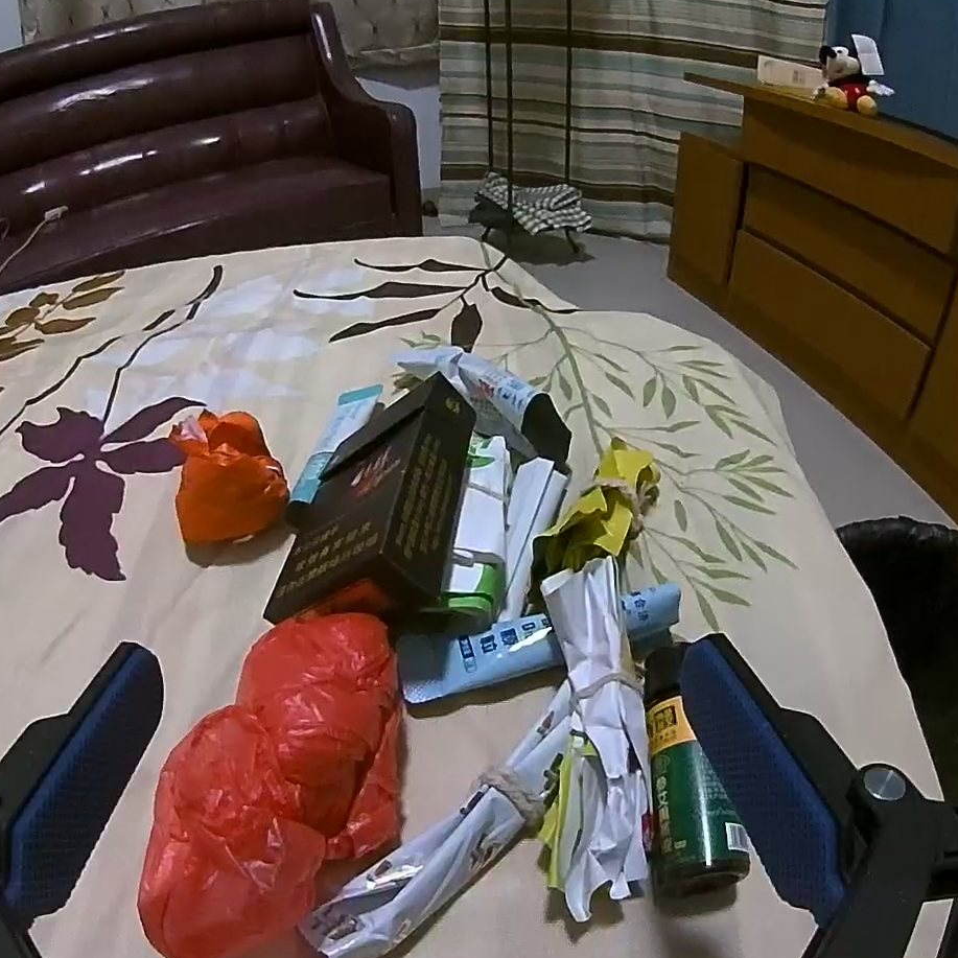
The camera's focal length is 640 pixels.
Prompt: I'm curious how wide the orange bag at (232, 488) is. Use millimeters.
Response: 38 millimeters.

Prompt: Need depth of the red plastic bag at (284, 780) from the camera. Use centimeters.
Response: 12.3 centimeters.

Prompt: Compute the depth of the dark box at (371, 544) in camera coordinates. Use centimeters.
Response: 16.8 centimeters.

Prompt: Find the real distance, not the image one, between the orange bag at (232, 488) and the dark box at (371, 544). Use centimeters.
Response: 7.2 centimeters.

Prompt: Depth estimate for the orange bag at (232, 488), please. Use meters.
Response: 0.216 meters.

